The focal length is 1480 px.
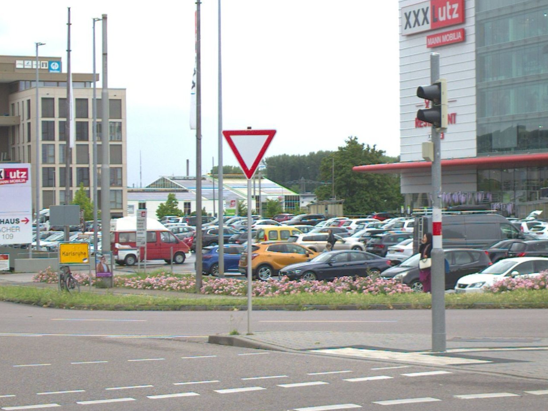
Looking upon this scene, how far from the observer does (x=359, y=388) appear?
13882 mm

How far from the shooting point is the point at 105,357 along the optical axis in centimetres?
1982

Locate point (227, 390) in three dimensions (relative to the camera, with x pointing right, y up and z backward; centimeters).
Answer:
(-45, -178, -1433)

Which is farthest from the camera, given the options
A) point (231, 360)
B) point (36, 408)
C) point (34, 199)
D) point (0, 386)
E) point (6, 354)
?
point (34, 199)

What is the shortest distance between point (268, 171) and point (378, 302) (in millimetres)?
12047

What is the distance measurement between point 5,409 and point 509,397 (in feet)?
14.9

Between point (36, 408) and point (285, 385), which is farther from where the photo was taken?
point (285, 385)

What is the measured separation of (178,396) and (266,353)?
5.73 meters

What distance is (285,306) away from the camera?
34335mm

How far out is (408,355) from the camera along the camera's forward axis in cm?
1782

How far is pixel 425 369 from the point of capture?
15796mm

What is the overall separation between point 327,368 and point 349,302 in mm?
17033

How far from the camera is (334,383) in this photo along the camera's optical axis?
48.3 ft

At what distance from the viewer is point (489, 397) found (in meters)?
12.9

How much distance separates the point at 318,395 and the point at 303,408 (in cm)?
111

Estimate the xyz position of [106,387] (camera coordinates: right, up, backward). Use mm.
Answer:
(-1734, -1865, -15285)

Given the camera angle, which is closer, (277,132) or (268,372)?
(268,372)

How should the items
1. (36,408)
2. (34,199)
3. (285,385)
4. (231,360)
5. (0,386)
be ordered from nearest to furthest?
(36,408) → (285,385) → (0,386) → (231,360) → (34,199)

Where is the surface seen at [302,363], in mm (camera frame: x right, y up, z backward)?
(342, -1866, -17601)

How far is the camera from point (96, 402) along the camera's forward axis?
45.3 feet

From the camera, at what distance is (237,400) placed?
43.8 feet

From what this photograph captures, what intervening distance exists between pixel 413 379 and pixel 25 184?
65.4 m

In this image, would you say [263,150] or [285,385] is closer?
[285,385]
